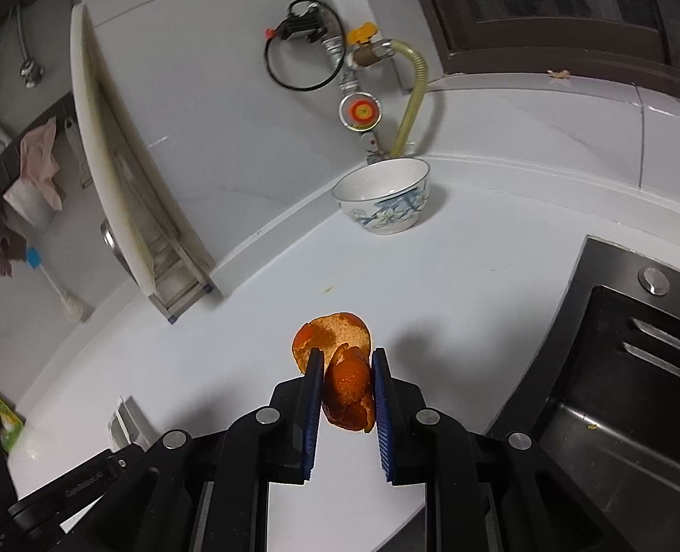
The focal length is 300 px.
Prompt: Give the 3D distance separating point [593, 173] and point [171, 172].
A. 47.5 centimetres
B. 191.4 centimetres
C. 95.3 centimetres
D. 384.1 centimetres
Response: A

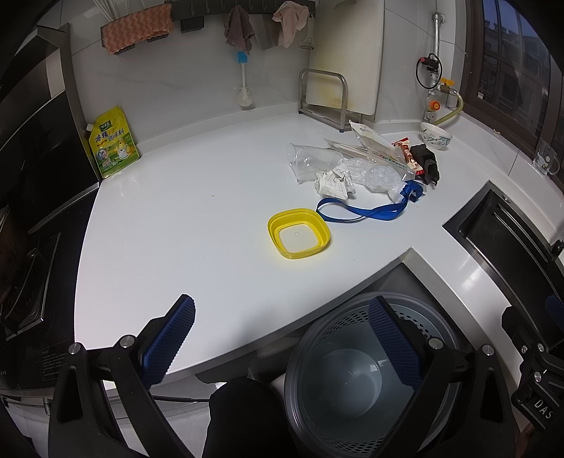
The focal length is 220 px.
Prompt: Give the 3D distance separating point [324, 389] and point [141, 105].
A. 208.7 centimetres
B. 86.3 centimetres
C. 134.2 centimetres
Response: B

